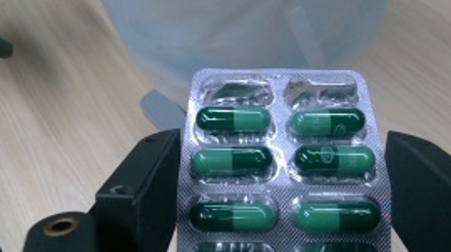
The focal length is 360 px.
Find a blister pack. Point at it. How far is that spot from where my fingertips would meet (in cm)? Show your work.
Where the fingertips would meet: at (275, 149), depth ≈ 11.2 cm
Blister pack: at (283, 224), depth ≈ 8.1 cm
Ahead = object depth - fingertip depth = 8.1 - 11.2 = -3.1 cm
Right of the fingertips ≈ -0.1 cm
Down from the fingertips ≈ 1.5 cm
Total distance = √(ahead² + right² + down²) = √((-3.1)² + (-0.1)² + 1.5²) = 3.4 cm
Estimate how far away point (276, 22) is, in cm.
18.9
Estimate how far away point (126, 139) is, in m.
0.366
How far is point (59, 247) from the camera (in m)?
0.057
